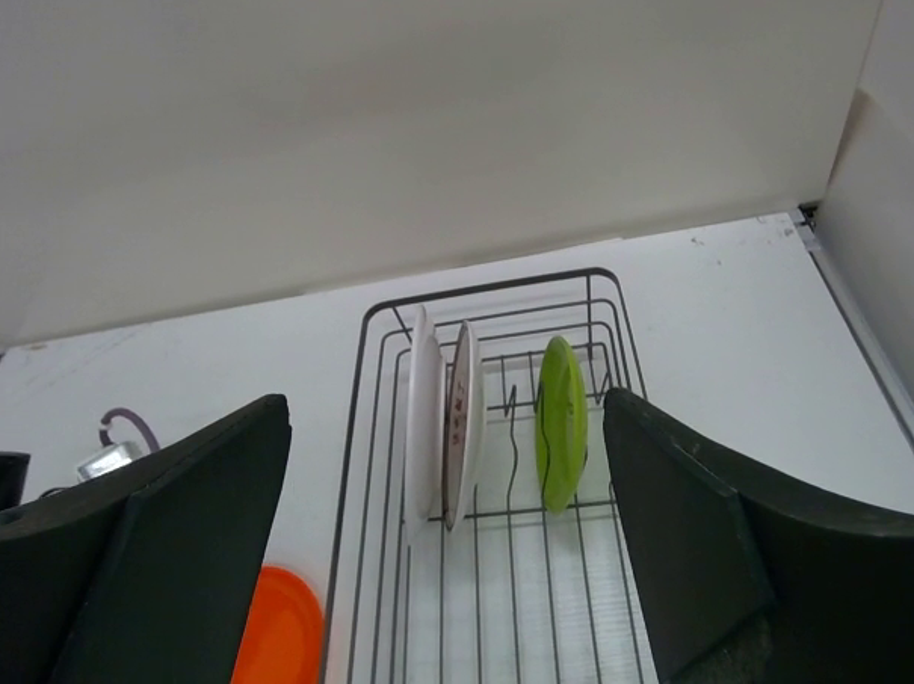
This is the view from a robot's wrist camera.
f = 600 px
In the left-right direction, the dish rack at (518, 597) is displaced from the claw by 4.9 cm right.
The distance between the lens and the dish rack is 49.6 cm.
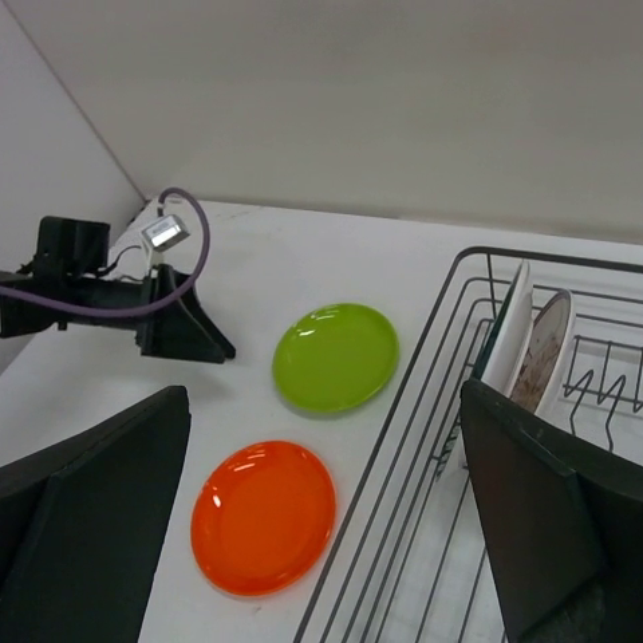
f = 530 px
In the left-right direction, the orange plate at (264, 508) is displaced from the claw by 7.3 cm left.
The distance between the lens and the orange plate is 53.1 cm.
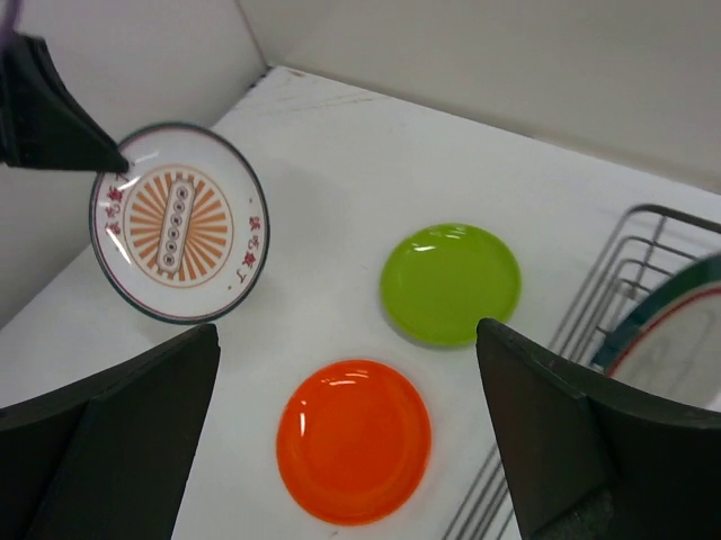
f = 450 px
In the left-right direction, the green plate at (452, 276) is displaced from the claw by 10.7 cm right.
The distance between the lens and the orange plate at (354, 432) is 43.2 cm.
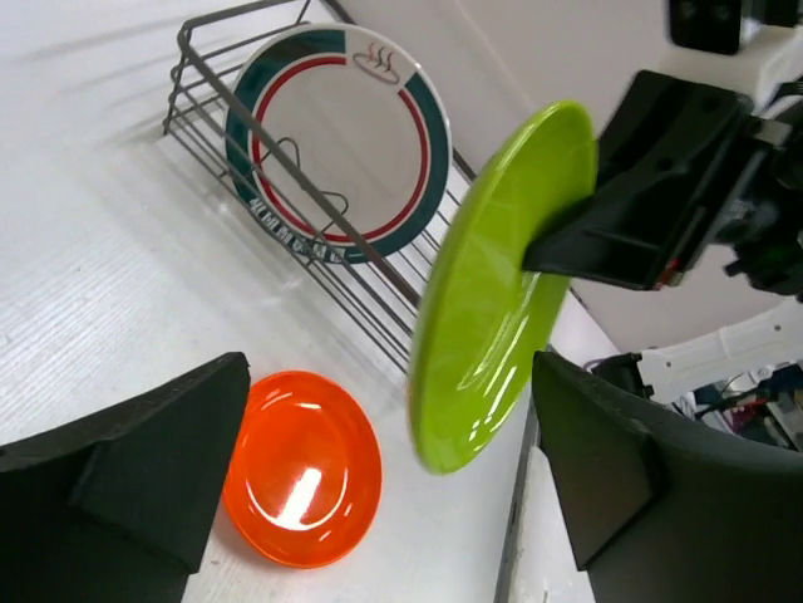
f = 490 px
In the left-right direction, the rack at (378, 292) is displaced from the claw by 2.3 cm left.
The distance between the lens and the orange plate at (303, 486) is 38.9 cm.
